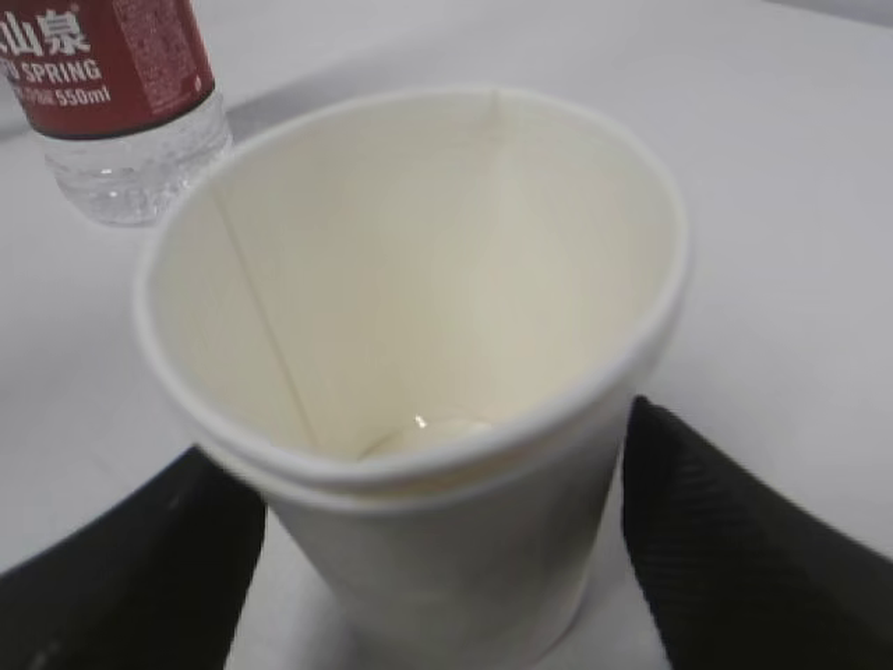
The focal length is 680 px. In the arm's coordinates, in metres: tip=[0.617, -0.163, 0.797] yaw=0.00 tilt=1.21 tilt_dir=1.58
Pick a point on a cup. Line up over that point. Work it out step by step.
Cup: at (420, 321)
Where the gripper would land: (445, 546)
Offset right in the picture ≈ -0.004 m
Offset up in the picture ≈ 0.032 m
Picture right, in the arm's axes = (cos(yaw), sin(yaw)) = (cos(0.00), sin(0.00)) = (1.000, 0.000)
Picture up, in the arm's axes = (-sin(yaw), cos(yaw)) = (0.000, 1.000)
Move = offset right × picture right + offset up × picture up = -0.004 × (1.000, 0.000) + 0.032 × (0.000, 1.000) = (-0.004, 0.032) m
Target = tip + move = (0.617, -0.163) + (-0.004, 0.032) = (0.613, -0.131) m
Distance to move = √((-0.004)² + 0.032²) = 0.032 m
Lined up before the move (within 0.02 m)? 0.032 ≥ 0.02, so no
